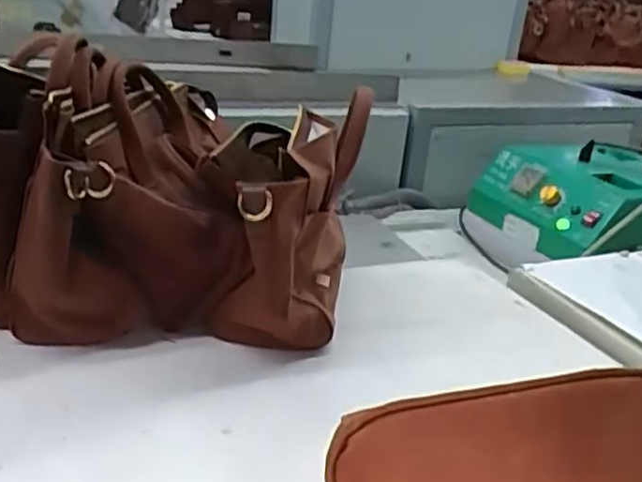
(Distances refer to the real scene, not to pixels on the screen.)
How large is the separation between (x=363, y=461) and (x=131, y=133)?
0.53 metres

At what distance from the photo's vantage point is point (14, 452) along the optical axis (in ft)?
1.60

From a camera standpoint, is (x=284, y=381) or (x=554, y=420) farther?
(x=284, y=381)

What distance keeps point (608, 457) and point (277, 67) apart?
60.03 inches

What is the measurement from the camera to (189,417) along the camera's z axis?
543mm

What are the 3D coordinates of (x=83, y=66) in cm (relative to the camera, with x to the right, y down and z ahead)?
(-21.5, -15.8, 64.3)

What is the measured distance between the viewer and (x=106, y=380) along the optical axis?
0.58 meters

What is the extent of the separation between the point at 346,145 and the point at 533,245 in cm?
70.8

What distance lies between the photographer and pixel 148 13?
6.995 feet

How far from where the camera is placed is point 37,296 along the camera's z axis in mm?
594

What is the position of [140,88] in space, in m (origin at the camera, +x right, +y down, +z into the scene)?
(-0.188, -0.158, 0.738)

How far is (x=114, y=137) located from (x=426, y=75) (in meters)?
1.37

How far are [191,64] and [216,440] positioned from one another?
140.5 centimetres

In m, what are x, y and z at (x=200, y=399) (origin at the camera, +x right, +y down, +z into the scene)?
(-0.097, 0.127, 0.566)

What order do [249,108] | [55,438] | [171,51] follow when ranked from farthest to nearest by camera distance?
[171,51] > [249,108] > [55,438]

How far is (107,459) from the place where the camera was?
49.5 centimetres

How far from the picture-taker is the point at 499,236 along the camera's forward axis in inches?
50.78

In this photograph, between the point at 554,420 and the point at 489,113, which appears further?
the point at 489,113

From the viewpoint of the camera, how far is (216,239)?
0.61 m

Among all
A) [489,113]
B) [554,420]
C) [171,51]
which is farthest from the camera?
[171,51]

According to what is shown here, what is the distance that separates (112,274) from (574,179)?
923 millimetres

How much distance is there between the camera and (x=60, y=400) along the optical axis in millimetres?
547

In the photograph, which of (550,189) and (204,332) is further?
(550,189)
